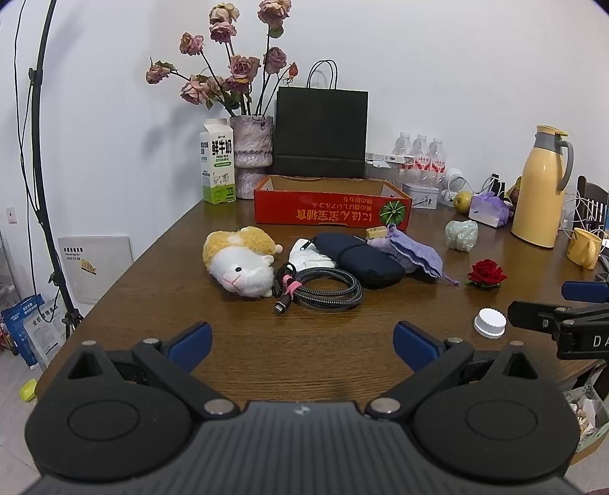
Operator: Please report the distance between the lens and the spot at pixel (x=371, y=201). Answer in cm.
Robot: 55.6 cm
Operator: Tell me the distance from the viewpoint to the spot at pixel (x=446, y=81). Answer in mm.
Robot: 757 mm
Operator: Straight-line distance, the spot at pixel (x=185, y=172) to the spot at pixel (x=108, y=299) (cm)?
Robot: 66.0 cm
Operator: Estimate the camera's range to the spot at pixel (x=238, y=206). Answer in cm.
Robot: 72.0 cm
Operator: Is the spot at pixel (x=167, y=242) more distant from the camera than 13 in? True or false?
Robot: True
